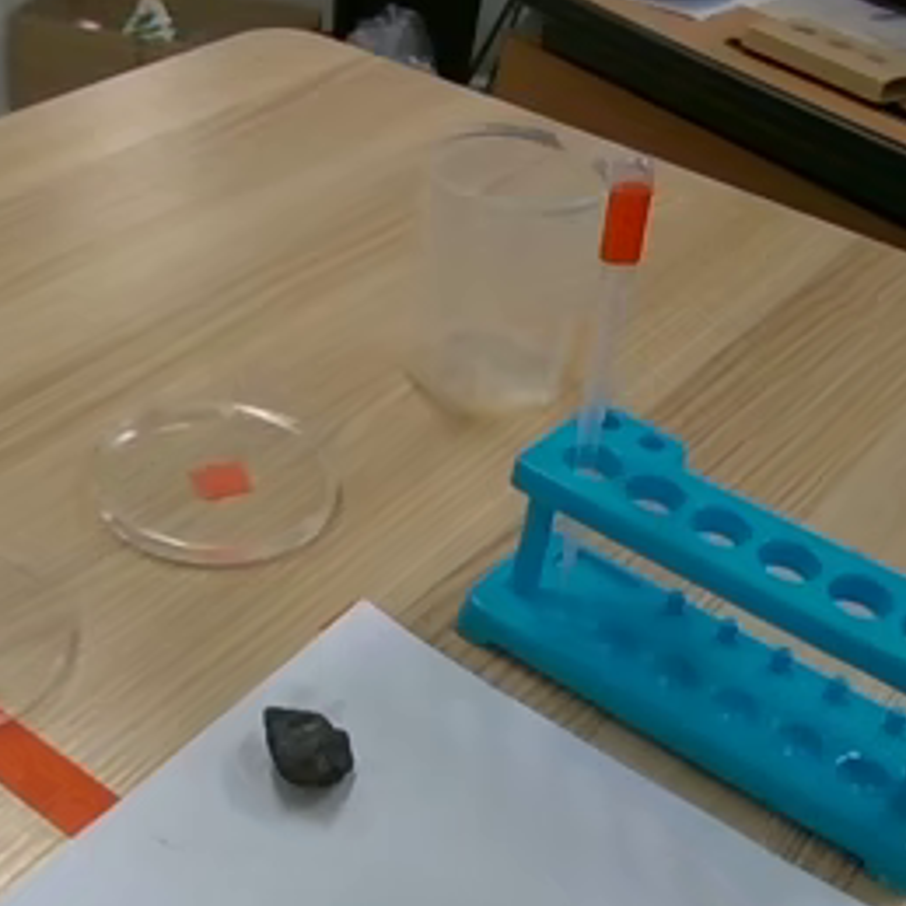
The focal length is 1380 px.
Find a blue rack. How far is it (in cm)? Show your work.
Location: (732, 701)
Opposite edges: (679, 751), (803, 528)
Span in pixels = √((803 − 679)² + (751 − 528)²) = 255 px
Actual span ≈ 7.6 cm
Depth = focal length × actual span ÷ span in pixels = 1380 × 7.6 ÷ 255 = 41.1 cm
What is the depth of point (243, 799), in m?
0.400
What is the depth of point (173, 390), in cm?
55.6
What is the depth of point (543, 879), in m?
0.388
